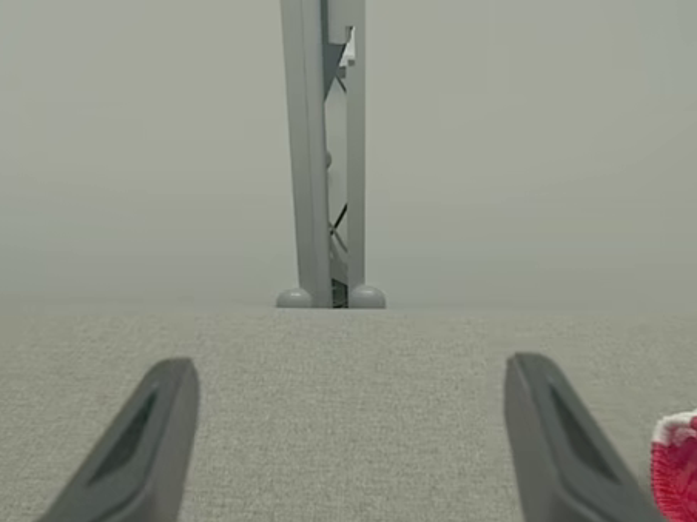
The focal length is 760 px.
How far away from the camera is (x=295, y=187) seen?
30.21 inches

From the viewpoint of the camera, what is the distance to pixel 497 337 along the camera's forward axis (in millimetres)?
467

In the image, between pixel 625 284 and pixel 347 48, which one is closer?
pixel 347 48

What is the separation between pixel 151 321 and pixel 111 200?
317 mm

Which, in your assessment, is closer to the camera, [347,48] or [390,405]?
[390,405]

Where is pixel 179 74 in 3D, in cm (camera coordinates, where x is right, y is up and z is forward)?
(-15.9, 17.3, 72.0)

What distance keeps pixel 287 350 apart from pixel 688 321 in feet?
0.858

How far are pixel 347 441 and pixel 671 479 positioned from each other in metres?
0.142

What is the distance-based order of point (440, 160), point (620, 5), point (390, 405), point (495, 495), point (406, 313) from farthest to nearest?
point (440, 160)
point (620, 5)
point (406, 313)
point (390, 405)
point (495, 495)

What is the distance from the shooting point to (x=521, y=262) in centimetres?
79.3

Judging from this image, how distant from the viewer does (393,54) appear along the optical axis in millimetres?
712

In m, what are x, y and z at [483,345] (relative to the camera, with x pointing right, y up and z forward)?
(0.080, -0.051, 0.453)

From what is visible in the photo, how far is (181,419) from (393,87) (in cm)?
65.8

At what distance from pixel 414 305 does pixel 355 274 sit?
0.072m

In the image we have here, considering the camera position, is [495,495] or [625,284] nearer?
[495,495]

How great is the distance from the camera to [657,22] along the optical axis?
686mm

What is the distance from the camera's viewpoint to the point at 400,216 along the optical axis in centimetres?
78.0

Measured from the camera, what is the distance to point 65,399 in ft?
1.288

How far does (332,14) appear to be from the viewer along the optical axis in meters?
0.705

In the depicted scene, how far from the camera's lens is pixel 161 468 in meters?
0.085

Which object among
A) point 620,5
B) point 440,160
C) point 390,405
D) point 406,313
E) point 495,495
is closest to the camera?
point 495,495

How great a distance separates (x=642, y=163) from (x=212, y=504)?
1.895 ft

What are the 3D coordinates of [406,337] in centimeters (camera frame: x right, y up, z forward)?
(3.4, -4.8, 46.6)
